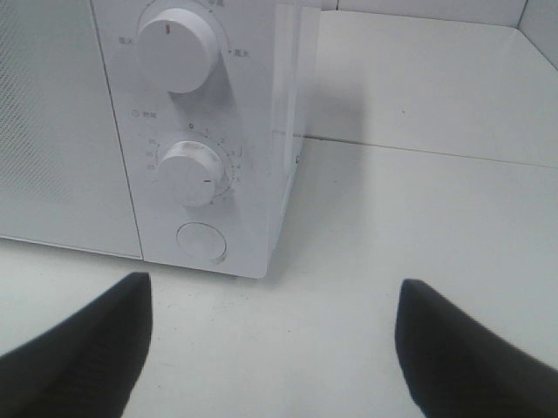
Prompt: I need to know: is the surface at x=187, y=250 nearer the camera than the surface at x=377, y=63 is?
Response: Yes.

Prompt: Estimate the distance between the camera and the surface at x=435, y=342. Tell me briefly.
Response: Close to 99 mm.

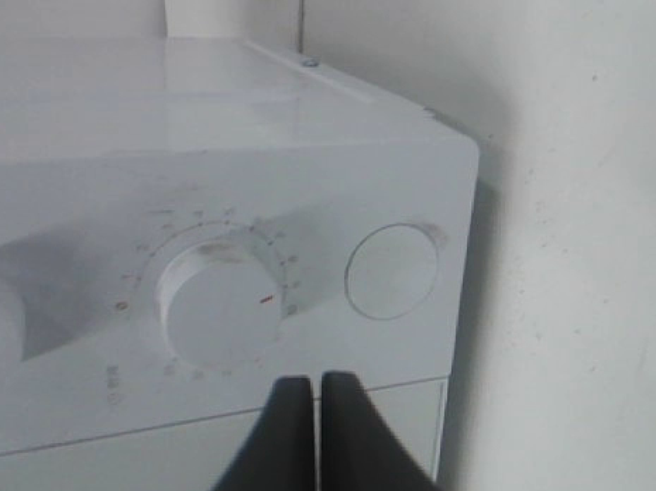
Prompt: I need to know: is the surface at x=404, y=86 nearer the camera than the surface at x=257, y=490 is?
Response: No.

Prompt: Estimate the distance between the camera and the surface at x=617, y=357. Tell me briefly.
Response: Close to 205 mm.

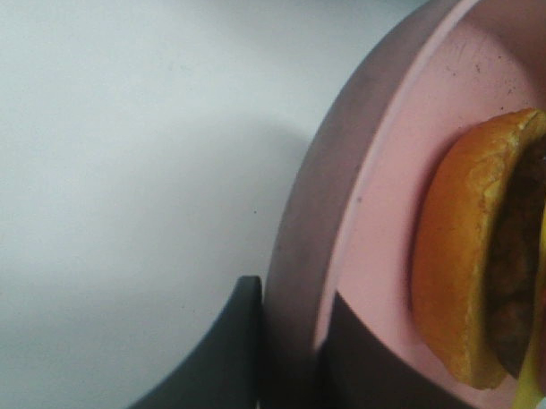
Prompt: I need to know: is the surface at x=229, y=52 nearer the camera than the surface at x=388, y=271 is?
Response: No.

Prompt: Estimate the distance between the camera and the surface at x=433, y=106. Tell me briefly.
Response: Close to 145 mm.

